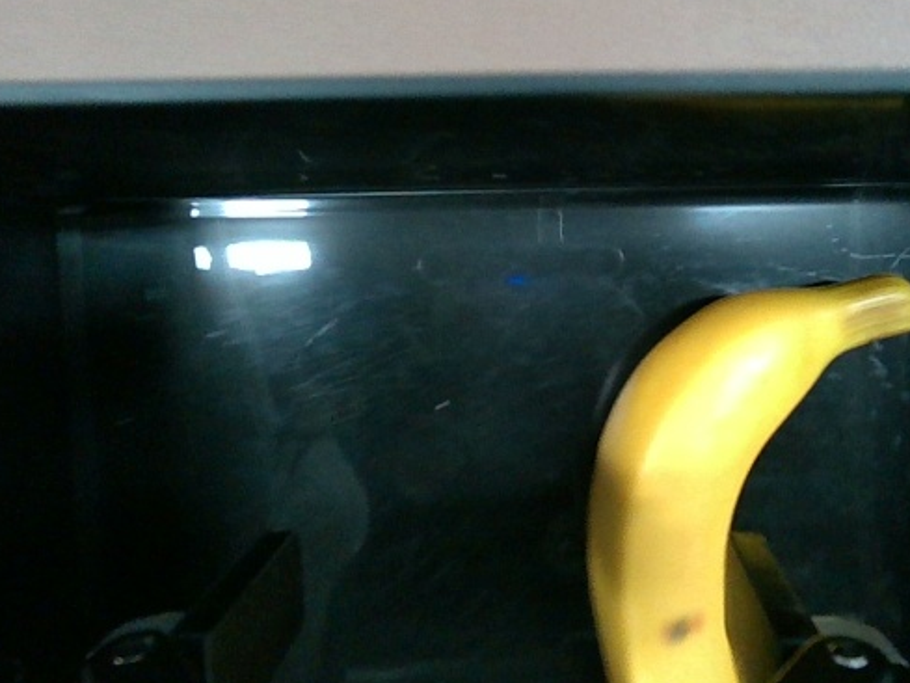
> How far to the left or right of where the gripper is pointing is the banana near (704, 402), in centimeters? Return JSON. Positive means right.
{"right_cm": 4.7}
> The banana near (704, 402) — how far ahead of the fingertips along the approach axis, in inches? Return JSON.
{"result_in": 0.8}
